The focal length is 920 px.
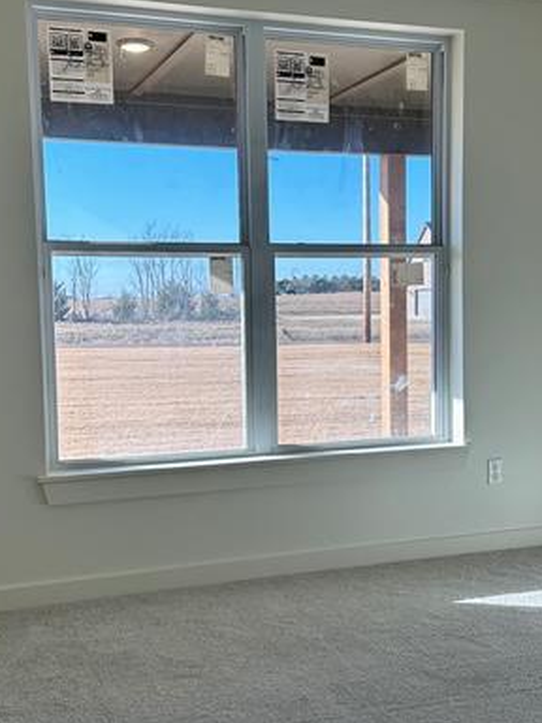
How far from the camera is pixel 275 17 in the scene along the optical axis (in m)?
4.00

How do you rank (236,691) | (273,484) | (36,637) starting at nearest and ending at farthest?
(236,691)
(36,637)
(273,484)

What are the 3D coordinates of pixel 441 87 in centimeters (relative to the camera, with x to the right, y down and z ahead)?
(81, -129, 435)

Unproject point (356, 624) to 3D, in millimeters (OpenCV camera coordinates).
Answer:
(324, 990, 3423)

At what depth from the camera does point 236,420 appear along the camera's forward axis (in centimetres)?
411

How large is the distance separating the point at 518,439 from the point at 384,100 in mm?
1740

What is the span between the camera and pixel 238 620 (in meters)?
3.50

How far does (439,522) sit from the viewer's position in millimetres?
4327

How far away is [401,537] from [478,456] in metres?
0.55

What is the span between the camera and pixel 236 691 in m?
2.85

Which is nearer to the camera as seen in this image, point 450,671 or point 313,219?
point 450,671

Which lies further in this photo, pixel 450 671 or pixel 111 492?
pixel 111 492

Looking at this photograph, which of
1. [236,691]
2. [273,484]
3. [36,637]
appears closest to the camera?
[236,691]

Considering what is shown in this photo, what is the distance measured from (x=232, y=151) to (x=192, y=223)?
0.37 meters

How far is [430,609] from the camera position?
3565 mm

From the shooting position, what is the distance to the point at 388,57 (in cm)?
429

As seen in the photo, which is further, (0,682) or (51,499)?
(51,499)

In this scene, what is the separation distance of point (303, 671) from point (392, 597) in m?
0.82

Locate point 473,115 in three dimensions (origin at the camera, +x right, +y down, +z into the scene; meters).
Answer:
(0.94, -1.14, 4.27)

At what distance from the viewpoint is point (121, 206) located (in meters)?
3.91

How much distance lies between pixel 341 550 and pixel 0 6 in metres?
2.67

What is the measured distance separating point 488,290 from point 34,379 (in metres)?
2.11

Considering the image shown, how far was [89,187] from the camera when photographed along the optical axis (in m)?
3.87
